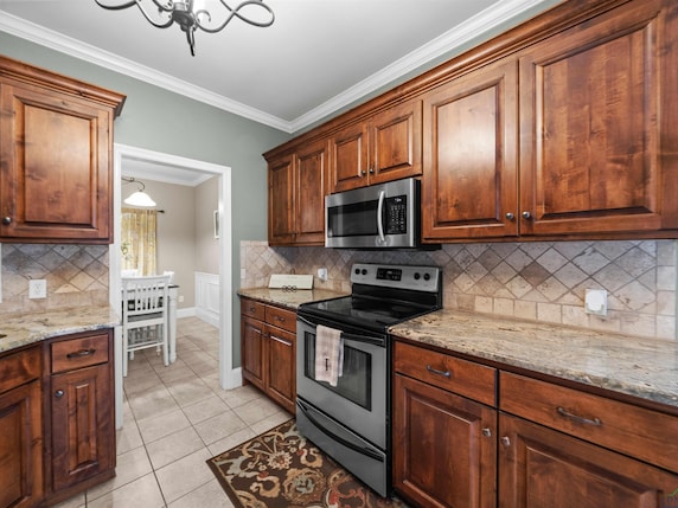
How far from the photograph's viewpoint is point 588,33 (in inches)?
47.2

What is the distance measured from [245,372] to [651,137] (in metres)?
3.08

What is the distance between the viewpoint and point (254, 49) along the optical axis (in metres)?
2.05

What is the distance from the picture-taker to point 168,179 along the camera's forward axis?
5.52m

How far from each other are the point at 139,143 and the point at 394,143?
197 centimetres

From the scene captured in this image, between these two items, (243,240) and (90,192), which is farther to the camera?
(243,240)

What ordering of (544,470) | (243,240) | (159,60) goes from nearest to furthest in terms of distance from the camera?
1. (544,470)
2. (159,60)
3. (243,240)

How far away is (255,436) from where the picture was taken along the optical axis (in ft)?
6.76

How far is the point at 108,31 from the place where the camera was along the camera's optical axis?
1878mm

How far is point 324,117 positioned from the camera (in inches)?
117

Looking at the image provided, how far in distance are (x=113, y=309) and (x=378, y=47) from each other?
262 centimetres

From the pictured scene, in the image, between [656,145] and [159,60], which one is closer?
[656,145]

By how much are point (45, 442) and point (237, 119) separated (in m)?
2.73

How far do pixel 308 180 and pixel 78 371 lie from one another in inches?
76.9

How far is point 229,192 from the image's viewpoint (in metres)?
2.80

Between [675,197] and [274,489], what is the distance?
2228 mm

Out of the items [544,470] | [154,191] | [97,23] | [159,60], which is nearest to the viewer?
[544,470]

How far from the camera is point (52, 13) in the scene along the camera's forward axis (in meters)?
1.74

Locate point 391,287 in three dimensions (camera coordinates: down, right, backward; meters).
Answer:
(0.25, 0.39, -2.17)

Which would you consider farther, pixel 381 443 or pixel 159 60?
pixel 159 60

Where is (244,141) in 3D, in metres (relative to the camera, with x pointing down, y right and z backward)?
(-1.14, -0.96, -2.92)

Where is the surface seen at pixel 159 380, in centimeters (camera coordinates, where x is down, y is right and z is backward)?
(128, -182, -292)

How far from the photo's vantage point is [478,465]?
1207 millimetres
